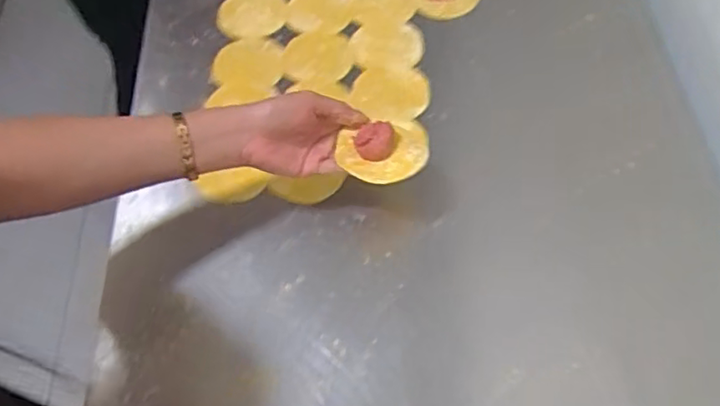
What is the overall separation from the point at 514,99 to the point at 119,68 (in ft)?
2.628

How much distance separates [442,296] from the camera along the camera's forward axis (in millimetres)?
565

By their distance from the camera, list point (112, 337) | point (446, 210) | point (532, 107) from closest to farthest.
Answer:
point (112, 337), point (446, 210), point (532, 107)

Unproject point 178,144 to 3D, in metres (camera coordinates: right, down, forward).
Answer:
(-0.146, -0.047, 0.496)

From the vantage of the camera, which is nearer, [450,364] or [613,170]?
[450,364]

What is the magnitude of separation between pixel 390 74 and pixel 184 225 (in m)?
0.290

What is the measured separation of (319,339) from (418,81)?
0.313 m

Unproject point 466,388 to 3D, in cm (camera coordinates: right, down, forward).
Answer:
(8.9, 15.6, 51.7)

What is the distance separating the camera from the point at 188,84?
0.733 metres

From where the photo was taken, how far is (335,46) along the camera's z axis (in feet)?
2.400

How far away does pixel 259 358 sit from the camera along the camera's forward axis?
0.547m

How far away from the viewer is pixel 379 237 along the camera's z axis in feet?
1.941

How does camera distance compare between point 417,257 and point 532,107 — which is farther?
point 532,107

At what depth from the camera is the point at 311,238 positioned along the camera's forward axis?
59.6 centimetres

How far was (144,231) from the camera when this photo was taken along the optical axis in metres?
0.604

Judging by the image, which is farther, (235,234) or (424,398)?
(235,234)

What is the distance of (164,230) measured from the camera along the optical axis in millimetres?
605

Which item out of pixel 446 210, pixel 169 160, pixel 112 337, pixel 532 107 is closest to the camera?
pixel 169 160

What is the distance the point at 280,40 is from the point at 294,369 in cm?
39.2

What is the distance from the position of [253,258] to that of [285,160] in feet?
0.353

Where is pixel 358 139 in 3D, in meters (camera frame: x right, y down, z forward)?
(-0.001, -0.056, 0.542)

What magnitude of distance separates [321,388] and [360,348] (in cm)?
4.7

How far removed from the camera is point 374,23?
746mm
